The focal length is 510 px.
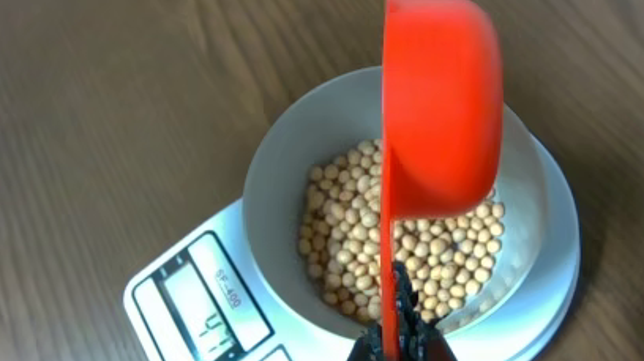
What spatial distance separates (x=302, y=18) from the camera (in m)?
0.357

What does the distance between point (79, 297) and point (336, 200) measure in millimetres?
167

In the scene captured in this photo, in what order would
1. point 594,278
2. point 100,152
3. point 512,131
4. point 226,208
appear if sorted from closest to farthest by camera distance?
1. point 512,131
2. point 594,278
3. point 226,208
4. point 100,152

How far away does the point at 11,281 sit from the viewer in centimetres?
31.9

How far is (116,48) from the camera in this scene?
0.381m

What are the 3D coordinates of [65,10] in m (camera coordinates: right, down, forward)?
(-0.189, -0.127, 0.408)

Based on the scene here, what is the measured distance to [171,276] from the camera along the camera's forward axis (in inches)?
10.91

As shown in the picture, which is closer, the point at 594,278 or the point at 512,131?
the point at 512,131

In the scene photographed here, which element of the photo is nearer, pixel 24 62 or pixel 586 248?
pixel 586 248

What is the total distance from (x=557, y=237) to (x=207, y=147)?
0.212m

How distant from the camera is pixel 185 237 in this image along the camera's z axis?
1.003 ft

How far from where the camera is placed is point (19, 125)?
14.55 inches

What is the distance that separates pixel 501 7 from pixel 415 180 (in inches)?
10.63

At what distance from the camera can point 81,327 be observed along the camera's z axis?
29.7 centimetres

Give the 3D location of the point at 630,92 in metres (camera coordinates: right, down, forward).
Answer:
(0.181, -0.052, 0.282)

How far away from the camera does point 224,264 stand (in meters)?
0.270

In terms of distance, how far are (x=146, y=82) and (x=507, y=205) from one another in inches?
10.11

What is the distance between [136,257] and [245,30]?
16.6cm

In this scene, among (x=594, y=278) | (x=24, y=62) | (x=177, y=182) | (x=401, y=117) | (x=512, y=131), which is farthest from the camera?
(x=24, y=62)

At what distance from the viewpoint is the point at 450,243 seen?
22.1 centimetres

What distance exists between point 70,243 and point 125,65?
128 mm

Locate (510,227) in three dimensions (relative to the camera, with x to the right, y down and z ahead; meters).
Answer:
(0.082, 0.020, 0.213)

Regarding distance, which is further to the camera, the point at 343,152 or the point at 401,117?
the point at 343,152
